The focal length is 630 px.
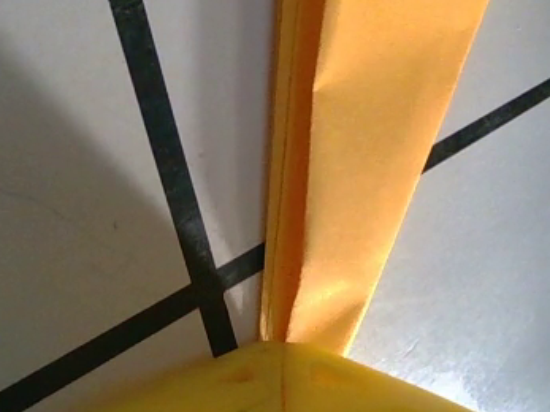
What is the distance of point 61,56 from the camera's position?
6.5cm

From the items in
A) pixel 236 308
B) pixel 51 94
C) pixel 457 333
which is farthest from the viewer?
pixel 457 333

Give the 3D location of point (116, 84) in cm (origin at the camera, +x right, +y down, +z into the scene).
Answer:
(-1.8, -1.4, 7.0)

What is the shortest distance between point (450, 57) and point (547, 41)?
0.108ft

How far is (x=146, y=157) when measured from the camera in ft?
0.246

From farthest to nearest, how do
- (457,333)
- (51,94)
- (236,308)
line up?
1. (457,333)
2. (236,308)
3. (51,94)

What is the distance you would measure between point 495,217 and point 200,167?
0.069m

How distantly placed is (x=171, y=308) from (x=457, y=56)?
5.9 centimetres

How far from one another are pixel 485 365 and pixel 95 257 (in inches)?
3.71

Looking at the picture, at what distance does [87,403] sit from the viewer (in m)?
0.080

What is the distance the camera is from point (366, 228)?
9.8 cm

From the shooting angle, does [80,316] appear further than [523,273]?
No

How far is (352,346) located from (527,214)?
0.050m

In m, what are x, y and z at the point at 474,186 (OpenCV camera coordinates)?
(0.037, -0.004, 0.117)

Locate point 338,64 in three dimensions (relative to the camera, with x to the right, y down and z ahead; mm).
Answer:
(9, -19, 84)

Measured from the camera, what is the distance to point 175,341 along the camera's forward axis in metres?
0.085

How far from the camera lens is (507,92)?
0.116 meters

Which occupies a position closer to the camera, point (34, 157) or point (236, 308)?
point (34, 157)

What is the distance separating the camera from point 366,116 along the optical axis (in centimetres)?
9.1

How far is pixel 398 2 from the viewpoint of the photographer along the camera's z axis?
8.8 cm

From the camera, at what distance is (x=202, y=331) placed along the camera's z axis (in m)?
0.088

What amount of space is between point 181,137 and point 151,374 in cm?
3.2

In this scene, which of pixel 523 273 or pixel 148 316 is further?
pixel 523 273
